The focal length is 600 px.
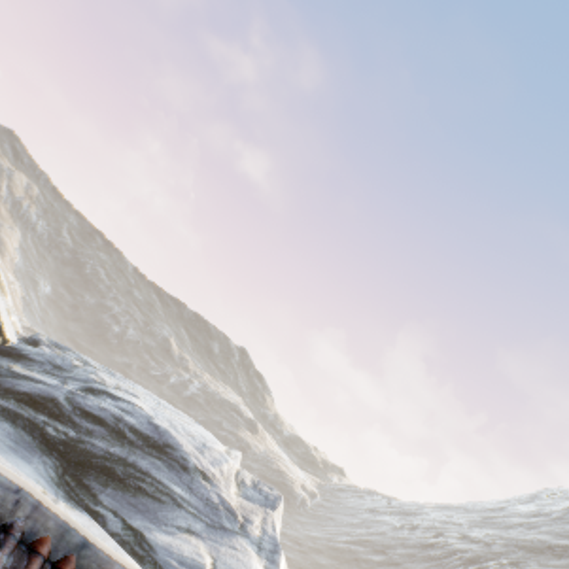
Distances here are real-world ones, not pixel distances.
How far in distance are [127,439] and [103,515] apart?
3.93 metres

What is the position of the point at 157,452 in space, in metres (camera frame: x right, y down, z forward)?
(-4.44, 6.04, 20.46)

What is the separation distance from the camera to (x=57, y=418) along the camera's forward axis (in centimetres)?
1931

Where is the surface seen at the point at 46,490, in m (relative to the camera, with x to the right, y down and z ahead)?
(-6.35, 5.58, 15.37)

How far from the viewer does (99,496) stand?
56.4ft

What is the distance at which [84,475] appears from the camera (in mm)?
17976

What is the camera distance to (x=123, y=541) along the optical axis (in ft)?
52.0

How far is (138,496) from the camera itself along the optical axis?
60.1ft

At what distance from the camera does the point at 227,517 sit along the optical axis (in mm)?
19892

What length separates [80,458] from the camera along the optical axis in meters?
18.5

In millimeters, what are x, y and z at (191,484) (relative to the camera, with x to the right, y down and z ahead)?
(-3233, 7105, 20116)

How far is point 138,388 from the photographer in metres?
27.4

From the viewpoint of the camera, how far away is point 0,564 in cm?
298
